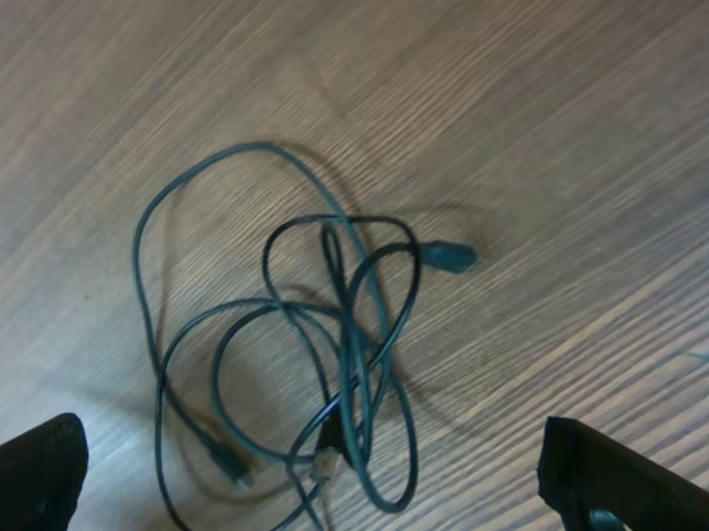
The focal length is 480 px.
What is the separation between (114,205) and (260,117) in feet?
0.39

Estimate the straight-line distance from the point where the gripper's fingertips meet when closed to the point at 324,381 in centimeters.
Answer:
17.2

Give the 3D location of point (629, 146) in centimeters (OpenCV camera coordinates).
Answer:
(12.9, -5.6, 23.2)

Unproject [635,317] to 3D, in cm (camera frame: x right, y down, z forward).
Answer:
(12.8, 2.4, 22.6)

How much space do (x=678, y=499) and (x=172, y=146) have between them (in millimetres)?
307

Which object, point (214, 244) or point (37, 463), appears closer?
point (37, 463)

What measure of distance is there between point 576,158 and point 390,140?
9.3 cm

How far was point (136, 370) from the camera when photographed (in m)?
0.30

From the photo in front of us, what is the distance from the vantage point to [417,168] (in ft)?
0.85

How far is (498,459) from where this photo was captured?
237mm

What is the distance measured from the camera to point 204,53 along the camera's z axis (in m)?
0.30

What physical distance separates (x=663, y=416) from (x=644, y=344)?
0.03 metres

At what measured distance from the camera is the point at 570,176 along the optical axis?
238 millimetres

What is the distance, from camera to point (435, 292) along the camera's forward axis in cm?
25.2

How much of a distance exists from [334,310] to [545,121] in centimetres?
14.5

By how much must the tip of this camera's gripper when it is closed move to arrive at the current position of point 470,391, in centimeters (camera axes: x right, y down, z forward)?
(6.4, 2.8, 14.8)

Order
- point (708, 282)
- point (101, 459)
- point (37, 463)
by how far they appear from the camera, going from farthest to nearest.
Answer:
point (101, 459) → point (708, 282) → point (37, 463)

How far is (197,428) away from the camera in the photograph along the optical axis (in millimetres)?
283

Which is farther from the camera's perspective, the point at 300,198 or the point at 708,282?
the point at 300,198

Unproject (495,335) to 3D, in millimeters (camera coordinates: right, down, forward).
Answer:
(69, 35, 242)

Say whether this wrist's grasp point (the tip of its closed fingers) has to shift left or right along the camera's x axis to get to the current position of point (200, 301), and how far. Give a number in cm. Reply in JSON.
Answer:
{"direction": "left", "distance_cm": 8.8}

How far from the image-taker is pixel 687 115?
0.23 metres

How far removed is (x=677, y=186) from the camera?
0.23 m

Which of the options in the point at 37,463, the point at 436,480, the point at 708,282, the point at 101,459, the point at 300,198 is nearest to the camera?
the point at 37,463

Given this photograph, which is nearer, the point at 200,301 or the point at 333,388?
the point at 333,388

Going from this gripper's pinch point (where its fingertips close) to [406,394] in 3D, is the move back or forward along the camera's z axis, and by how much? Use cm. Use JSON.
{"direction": "forward", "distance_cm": 15.6}

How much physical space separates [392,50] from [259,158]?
0.10 m
